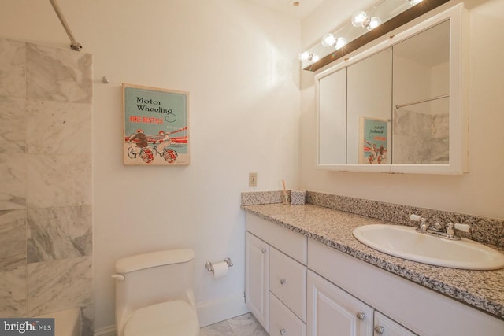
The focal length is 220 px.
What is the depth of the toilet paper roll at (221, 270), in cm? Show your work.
Endpoints: (220, 262), (220, 277)
Real size ~ 10.8 cm
Size in the image = 277 - 262 = 15 px
Distance from the camera = focal length * real size / size in the image = 220 * 10.8 / 15 = 158.4 cm
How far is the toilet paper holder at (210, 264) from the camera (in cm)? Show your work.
Endpoints: (204, 267), (231, 261)
Real size ~ 20.3 cm
Size in the image = sqrt((231 - 204)**2 + (267 - 261)**2) = 28 px
Distance from the camera = focal length * real size / size in the image = 220 * 20.3 / 28 = 159.5 cm
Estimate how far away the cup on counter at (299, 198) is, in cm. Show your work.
Endpoints: (289, 197), (305, 197)
Real size ~ 13.0 cm
Size in the image = 305 - 289 = 16 px
Distance from the camera = focal length * real size / size in the image = 220 * 13.0 / 16 = 178.8 cm
